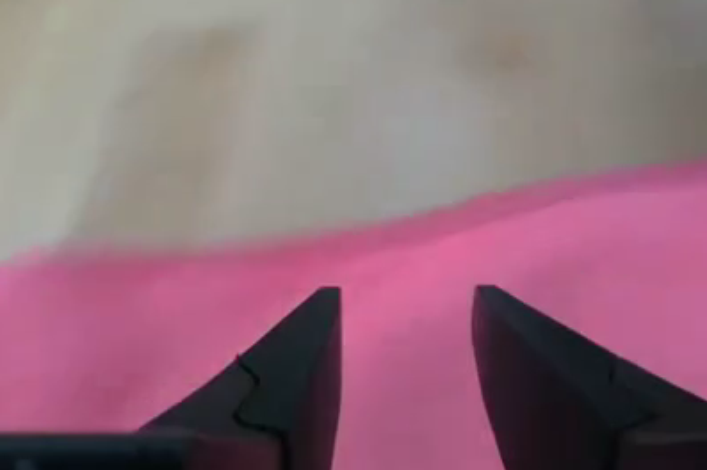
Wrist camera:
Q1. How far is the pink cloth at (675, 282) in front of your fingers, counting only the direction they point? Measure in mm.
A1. approximately 34 millimeters

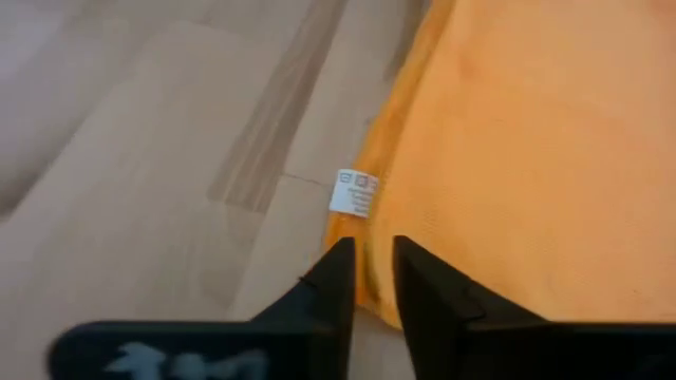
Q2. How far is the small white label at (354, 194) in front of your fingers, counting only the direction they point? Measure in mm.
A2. approximately 43 millimeters

